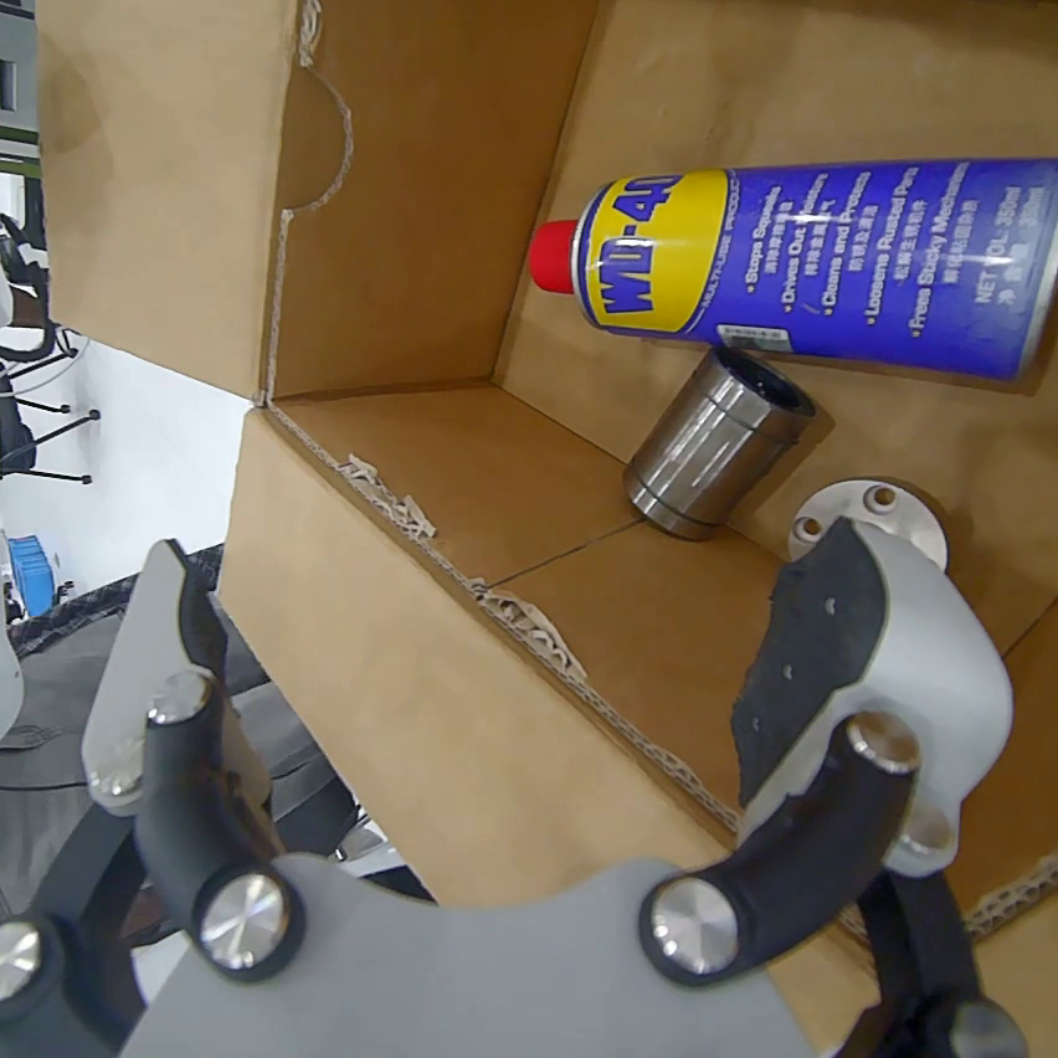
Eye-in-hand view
Q: How much does the steel cylinder @ (714, 446) measure along its longest side?
(A) 83 millimetres (B) 46 millimetres
A: A
Q: Tell me the width of the steel cylinder @ (714, 446) in the real world.
(A) 23 millimetres (B) 48 millimetres
A: B
Q: How far off is the steel cylinder @ (714, 446) from whoever took this picture?
(A) 242 millimetres (B) 476 millimetres
A: A
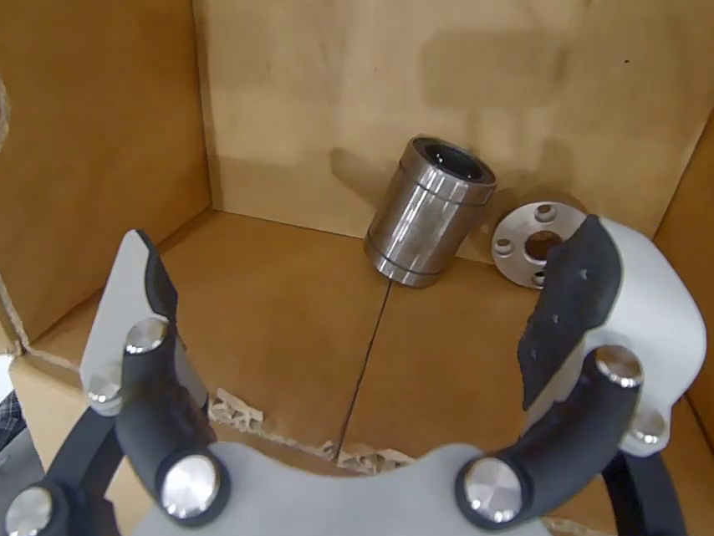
Q: How much does the shiny steel cylinder @ (430, 212) measure along its longest side?
(A) 42 millimetres (B) 83 millimetres
A: B
Q: Tell me the width of the shiny steel cylinder @ (430, 212) in the real world.
(A) 12 millimetres (B) 48 millimetres (C) 99 millimetres (D) 24 millimetres
A: B
Q: How far off is the shiny steel cylinder @ (430, 212) from whoever took this picture?
(A) 34 millimetres (B) 62 millimetres (C) 206 millimetres (D) 113 millimetres
A: C
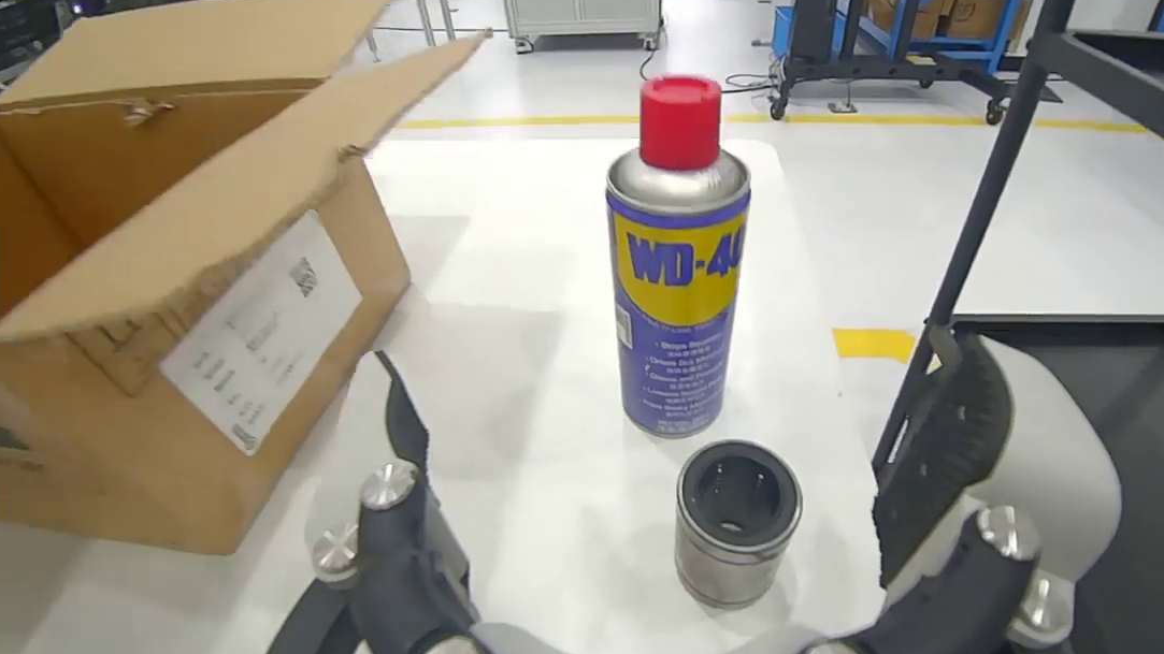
Q: Tell me the width of the short metal cylinder @ (738, 523) in the real world.
(A) 48 millimetres (B) 24 millimetres
A: A
Q: How far off is the red cap @ (680, 126) from whoever took this picture?
(A) 142 millimetres (B) 278 millimetres (C) 198 millimetres
A: C
